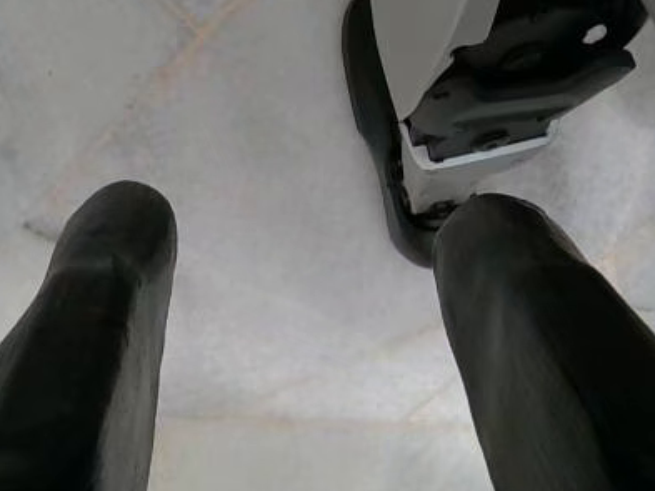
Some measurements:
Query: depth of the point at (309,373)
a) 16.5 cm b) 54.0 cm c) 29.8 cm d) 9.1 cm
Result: b)
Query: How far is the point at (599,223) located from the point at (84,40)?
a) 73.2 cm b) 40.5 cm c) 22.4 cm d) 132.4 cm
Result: b)
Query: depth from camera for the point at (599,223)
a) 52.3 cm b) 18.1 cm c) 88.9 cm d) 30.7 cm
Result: a)
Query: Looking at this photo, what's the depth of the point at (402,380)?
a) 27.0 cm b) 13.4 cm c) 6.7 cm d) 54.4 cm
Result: d)
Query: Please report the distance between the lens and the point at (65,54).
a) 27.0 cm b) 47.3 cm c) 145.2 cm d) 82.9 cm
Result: b)
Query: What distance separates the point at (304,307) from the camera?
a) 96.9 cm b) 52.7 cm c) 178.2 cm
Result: b)
